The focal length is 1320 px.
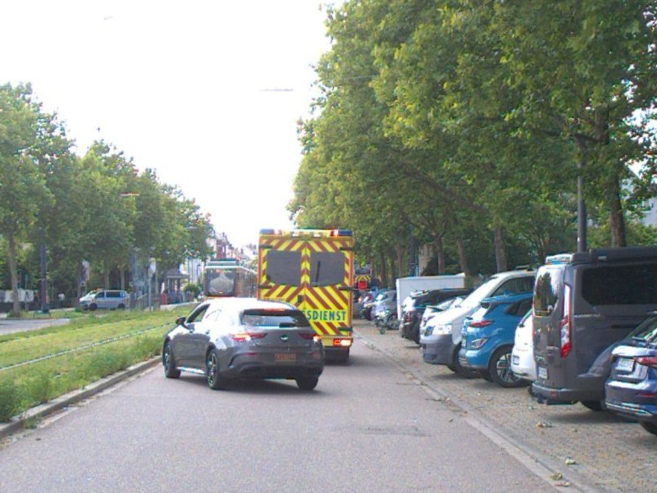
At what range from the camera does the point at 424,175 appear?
203 ft

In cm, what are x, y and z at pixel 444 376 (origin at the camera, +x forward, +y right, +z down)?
(2527, 223, 238)

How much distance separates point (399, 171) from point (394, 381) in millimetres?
33452

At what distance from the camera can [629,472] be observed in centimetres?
1143

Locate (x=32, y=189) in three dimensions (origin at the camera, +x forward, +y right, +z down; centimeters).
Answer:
(7745, -1714, -310)

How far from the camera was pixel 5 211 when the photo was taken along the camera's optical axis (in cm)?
7592

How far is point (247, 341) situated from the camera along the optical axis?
2112cm

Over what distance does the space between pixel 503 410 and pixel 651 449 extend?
503cm

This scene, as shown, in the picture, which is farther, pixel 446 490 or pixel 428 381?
pixel 428 381

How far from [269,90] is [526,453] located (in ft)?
117

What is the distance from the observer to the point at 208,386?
72.9ft

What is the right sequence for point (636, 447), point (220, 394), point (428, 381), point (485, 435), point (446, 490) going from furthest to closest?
point (428, 381), point (220, 394), point (485, 435), point (636, 447), point (446, 490)

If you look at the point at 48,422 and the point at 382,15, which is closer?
the point at 48,422

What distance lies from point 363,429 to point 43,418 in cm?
370

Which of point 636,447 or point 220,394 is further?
point 220,394

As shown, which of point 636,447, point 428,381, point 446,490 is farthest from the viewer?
point 428,381

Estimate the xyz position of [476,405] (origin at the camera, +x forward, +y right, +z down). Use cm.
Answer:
(1899, 214, 219)

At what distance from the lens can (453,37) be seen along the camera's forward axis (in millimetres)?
20319

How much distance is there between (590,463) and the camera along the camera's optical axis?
12265 millimetres

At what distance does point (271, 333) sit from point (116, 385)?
2.93m

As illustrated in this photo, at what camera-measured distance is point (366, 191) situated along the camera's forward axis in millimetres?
58762

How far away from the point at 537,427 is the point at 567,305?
1.50 meters

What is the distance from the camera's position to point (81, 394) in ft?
61.4
